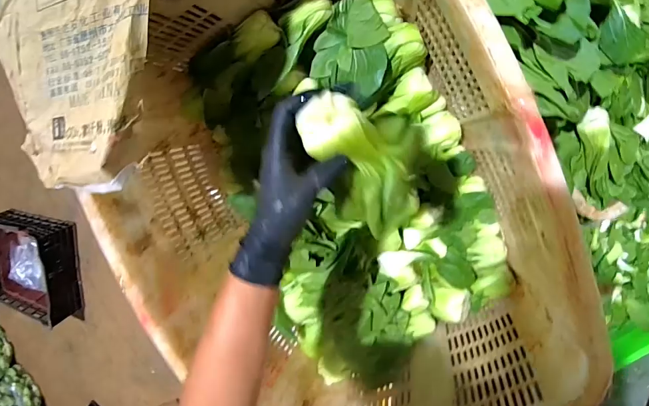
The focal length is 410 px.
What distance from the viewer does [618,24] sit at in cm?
40.0

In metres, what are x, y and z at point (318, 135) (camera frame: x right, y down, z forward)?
(-0.005, -0.048, 0.293)

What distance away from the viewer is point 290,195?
320 millimetres

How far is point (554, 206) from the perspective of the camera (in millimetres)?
324

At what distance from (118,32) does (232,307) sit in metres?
0.287

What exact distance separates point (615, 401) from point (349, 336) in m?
0.790

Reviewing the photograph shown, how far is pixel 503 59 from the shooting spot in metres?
0.314

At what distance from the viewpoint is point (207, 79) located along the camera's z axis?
24.67 inches

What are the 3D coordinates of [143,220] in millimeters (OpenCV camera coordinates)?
(-241, 15, 506)

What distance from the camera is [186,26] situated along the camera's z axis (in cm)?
51.8

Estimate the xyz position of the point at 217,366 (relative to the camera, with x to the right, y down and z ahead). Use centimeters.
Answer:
(-10.0, 14.0, 33.5)

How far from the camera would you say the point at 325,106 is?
0.299 metres

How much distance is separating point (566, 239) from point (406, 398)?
0.375m

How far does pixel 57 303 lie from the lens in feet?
4.749

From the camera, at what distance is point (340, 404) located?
623mm
